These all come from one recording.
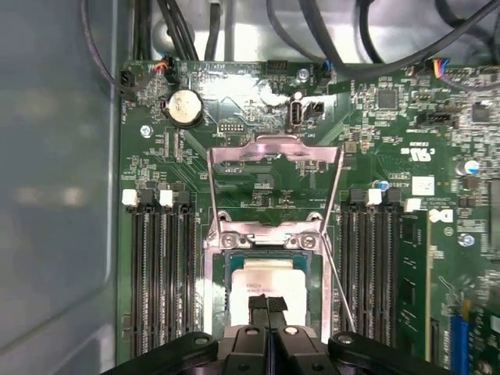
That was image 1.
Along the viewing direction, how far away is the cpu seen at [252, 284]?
0.179 meters
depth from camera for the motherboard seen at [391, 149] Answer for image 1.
0.190 meters
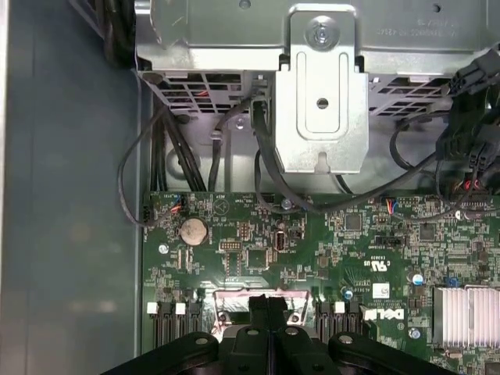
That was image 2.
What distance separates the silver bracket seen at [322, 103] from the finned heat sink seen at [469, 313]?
0.202 meters
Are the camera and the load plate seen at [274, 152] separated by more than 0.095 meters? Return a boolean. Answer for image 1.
true
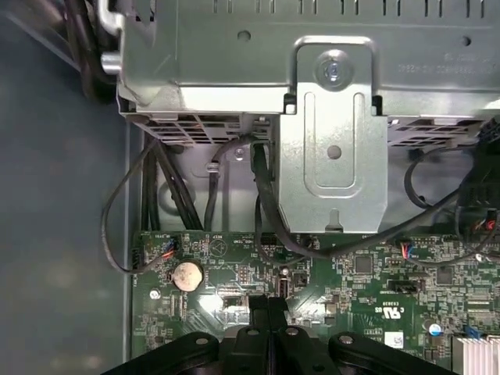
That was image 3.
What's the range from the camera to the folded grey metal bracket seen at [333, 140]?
0.138 meters
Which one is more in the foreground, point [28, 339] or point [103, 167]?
point [28, 339]
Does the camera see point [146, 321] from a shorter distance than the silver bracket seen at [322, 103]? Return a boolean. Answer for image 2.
false
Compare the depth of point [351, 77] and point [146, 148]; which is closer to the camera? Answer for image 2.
point [351, 77]
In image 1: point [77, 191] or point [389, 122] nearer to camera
point [77, 191]
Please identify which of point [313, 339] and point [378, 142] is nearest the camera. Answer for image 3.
point [313, 339]
